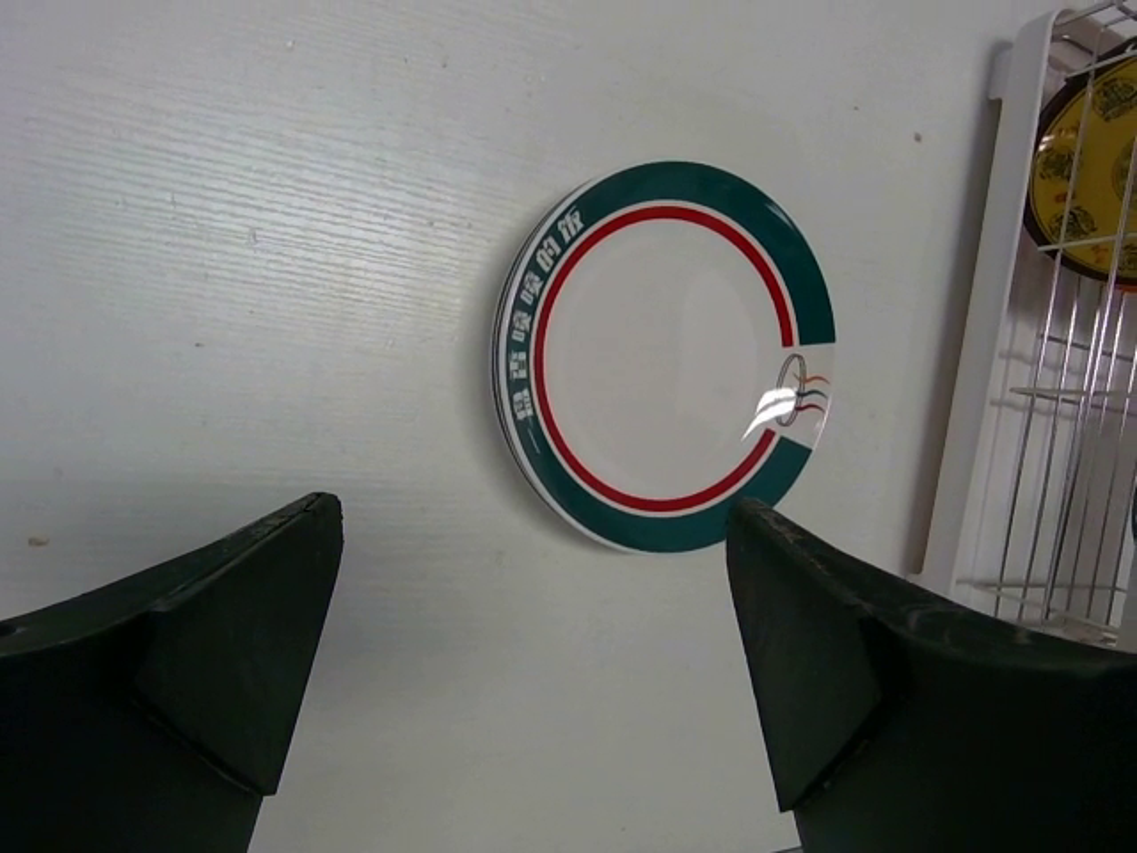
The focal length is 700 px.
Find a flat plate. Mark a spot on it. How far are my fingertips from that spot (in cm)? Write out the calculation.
Where the fingertips would meet: pixel (530, 512), depth ~ 14.9 cm
Flat plate: pixel (667, 356), depth ~ 36.2 cm
Forward = object depth - fingertip depth = 36.2 - 14.9 = 21.3 cm
Right of the fingertips ~ 6.3 cm
Down from the fingertips ~ -5.7 cm
Distance = sqrt(forward**2 + right**2 + down**2) = sqrt(21.3**2 + 6.3**2 + (-5.7)**2) = 22.9 cm
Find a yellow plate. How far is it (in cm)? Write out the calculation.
Position in the image: (1093, 160)
Edges: (1080, 73), (1080, 274)
Size in the image = 274 - 73 = 201 px
Physical size ~ 12.0 cm
Distance from the camera = focal length * physical size / size in the image = 700 * 12.0 / 201 = 41.8 cm
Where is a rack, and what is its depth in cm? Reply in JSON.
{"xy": [1040, 409], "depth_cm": 50.4}
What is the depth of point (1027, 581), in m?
0.52
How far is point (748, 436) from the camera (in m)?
0.39
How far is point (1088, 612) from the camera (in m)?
0.54
